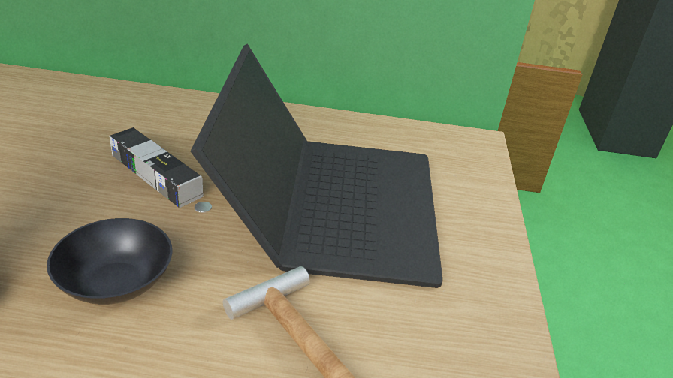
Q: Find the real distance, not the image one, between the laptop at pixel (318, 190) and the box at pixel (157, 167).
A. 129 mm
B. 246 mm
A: B
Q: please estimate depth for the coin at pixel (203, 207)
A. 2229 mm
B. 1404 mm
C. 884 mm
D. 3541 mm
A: C
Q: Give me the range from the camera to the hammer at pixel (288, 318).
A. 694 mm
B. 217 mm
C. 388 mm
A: A
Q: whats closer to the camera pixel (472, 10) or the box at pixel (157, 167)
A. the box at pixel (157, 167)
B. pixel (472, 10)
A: A
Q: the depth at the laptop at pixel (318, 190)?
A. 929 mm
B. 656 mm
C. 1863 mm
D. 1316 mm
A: A
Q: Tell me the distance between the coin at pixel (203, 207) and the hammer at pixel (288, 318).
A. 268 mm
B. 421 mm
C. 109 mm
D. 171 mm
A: A
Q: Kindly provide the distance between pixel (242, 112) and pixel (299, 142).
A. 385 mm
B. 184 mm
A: B
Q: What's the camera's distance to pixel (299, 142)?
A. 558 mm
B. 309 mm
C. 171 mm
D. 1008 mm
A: D
